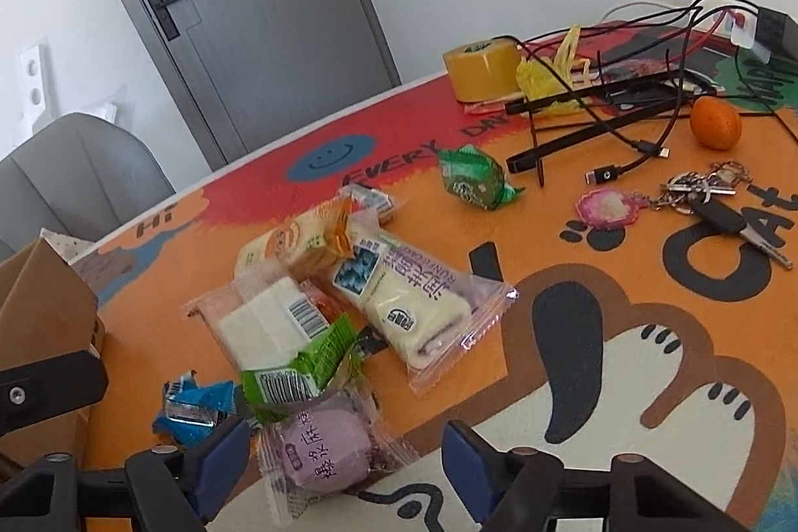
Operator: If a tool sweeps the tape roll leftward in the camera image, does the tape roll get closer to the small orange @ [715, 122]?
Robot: no
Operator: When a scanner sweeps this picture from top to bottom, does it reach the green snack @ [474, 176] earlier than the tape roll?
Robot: no
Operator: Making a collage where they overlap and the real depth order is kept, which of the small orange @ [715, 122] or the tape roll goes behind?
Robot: the tape roll
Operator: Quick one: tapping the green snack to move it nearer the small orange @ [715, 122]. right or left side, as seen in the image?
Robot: left
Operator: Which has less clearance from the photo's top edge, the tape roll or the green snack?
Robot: the tape roll
